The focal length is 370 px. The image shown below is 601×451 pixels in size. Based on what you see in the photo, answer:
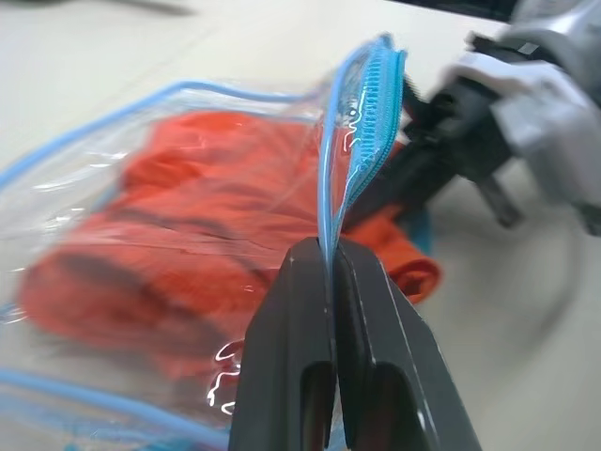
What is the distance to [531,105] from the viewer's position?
0.151 meters

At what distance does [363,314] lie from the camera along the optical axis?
0.209 feet

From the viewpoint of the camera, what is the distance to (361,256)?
0.078 metres

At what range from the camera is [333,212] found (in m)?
0.090

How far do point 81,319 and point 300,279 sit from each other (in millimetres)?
127

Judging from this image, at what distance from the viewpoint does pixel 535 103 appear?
150 mm

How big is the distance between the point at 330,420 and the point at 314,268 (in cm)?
2.7

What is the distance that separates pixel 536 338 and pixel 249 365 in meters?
0.192

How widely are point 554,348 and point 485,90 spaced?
136mm

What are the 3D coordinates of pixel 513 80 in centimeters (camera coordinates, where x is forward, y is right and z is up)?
(15.7, 9.2, 6.3)

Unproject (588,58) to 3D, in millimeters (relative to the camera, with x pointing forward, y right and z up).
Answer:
(175, 138, 81)

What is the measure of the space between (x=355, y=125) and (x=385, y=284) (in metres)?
0.058

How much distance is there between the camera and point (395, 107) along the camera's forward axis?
0.380ft

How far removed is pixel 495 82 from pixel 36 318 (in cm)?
22.7

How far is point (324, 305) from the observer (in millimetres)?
65

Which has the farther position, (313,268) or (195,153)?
(195,153)

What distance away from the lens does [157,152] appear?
0.208 metres

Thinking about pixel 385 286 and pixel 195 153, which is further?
pixel 195 153

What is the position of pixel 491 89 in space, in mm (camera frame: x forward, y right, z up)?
(169, 88, 63)

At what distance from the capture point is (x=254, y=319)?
6.4 cm
